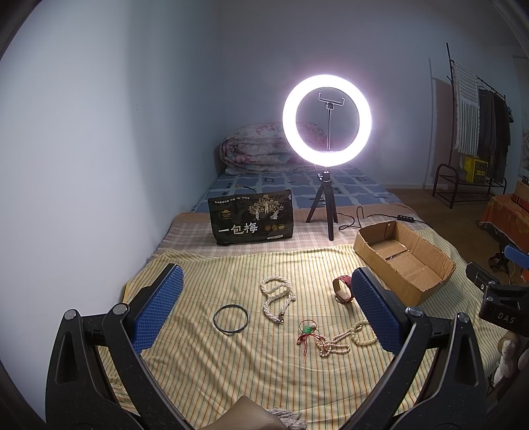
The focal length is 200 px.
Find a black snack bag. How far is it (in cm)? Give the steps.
Pixel: (241, 218)
Opposite edges: (211, 222), (292, 213)
Apparent span = sqrt((292 - 211)**2 + (222 - 213)**2) = 81 px
Real span ~ 23.7 cm
Distance = focal length * real span / apparent span = 200 * 23.7 / 81 = 58.5 cm
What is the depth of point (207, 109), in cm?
110.6
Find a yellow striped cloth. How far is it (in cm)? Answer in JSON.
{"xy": [202, 367], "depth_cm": 25.5}
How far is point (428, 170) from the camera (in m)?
1.783
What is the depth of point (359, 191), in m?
0.998
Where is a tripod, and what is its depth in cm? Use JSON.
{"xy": [326, 189], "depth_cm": 59.3}
